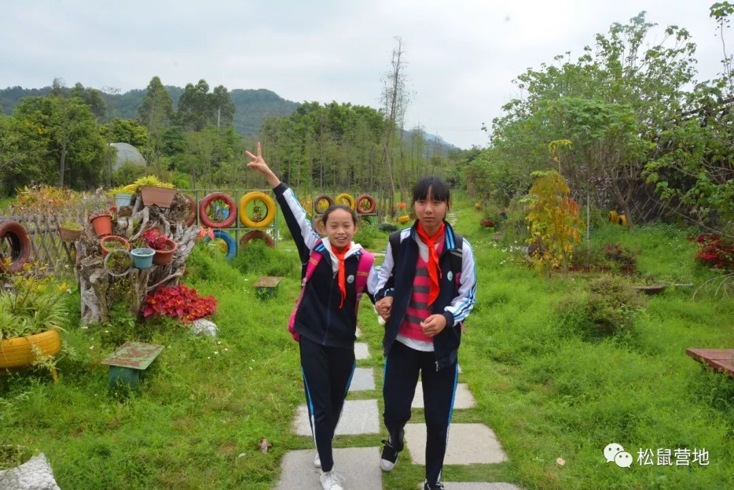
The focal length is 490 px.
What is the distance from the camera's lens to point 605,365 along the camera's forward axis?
3.62 meters

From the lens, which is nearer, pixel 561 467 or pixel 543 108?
pixel 561 467

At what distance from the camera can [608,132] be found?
290 inches

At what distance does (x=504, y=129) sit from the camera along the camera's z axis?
11508mm

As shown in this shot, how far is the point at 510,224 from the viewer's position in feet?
30.1

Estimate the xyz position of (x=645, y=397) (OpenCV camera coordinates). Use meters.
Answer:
(1.75, 0.95, 3.08)

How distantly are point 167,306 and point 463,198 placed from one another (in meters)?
22.4

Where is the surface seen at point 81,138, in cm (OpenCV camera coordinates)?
(-932, -349, 1606)

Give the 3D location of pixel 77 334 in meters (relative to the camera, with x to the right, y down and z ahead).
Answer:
(-2.26, 0.70, 3.84)

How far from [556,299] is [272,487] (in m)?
3.87

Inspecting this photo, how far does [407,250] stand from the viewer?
85.5 inches

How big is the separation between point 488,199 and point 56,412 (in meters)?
17.6

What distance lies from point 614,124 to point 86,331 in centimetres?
686

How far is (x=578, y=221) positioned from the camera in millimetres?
6422

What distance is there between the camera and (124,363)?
326 cm

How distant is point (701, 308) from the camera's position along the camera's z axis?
513 cm

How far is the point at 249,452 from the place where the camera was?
2.66m

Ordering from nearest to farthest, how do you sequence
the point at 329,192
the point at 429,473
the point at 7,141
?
1. the point at 429,473
2. the point at 7,141
3. the point at 329,192

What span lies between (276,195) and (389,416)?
118cm

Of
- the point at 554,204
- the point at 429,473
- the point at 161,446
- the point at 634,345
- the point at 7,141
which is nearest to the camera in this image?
the point at 429,473

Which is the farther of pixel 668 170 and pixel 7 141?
pixel 7 141

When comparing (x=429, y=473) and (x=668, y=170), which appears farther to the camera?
(x=668, y=170)

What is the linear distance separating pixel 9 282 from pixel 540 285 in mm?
5777
